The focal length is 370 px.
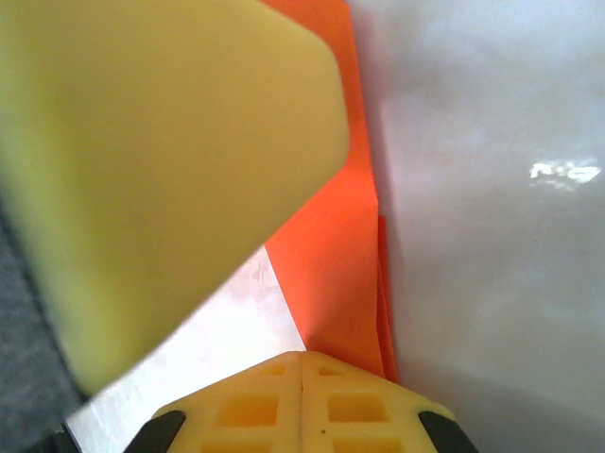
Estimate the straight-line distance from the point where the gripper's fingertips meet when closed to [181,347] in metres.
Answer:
0.072

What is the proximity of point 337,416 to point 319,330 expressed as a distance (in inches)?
0.88

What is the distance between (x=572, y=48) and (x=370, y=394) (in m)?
0.065

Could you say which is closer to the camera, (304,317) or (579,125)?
(579,125)

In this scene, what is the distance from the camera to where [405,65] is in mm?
70

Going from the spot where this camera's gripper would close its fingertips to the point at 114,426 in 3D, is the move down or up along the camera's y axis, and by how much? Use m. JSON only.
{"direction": "down", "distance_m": 0.079}

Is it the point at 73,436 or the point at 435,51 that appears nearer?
the point at 435,51

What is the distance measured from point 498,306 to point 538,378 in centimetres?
1.3

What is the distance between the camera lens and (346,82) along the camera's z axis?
0.074 m

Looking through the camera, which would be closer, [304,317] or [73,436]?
[304,317]

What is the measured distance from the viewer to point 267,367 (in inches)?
3.17

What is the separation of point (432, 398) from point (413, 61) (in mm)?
66

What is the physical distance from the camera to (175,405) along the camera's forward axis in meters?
0.066

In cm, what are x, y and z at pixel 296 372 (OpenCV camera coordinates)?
(-0.1, 3.0, 7.8)

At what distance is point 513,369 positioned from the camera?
0.207 feet

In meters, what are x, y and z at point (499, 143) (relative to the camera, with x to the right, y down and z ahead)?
(0.032, -0.014, 0.061)

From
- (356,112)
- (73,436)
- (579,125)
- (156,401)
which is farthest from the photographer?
(73,436)

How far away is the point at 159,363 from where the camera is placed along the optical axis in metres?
0.162

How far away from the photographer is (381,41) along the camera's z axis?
73mm

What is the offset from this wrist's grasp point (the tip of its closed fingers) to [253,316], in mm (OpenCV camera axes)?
(-15, -10, 18)

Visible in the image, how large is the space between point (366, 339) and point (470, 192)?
3.8 centimetres

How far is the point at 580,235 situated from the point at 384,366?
4.4 cm

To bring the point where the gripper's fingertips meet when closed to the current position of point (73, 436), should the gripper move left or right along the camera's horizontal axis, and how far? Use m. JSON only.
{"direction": "left", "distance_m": 0.179}

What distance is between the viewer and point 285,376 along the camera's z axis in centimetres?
7.7

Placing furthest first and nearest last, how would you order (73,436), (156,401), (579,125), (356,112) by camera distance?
(73,436)
(156,401)
(356,112)
(579,125)

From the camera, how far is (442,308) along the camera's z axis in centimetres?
7.1

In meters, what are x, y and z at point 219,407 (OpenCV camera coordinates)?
(-0.015, 0.032, 0.066)
